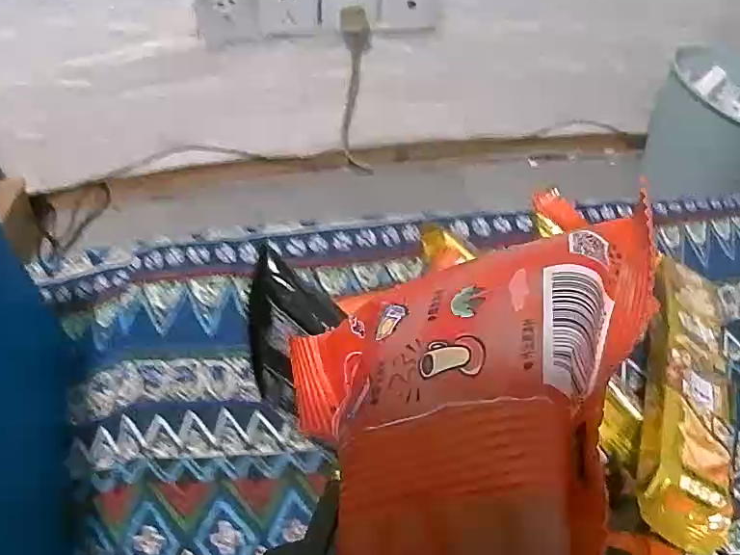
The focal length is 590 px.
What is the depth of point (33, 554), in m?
0.193
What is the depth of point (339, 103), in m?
0.856
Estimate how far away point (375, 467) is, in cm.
10.9
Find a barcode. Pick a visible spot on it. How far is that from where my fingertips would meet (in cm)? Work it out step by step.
Where the fingertips would meet: pixel (442, 499), depth ≈ 13.1 cm
Barcode: pixel (578, 309), depth ≈ 11.6 cm
Forward = object depth - fingertip depth = 11.6 - 13.1 = -1.5 cm
Right of the fingertips ≈ 2.7 cm
Down from the fingertips ≈ -4.2 cm
Straight-line distance = √(forward² + right² + down²) = √((-1.5)² + 2.7² + (-4.2)²) = 5.2 cm
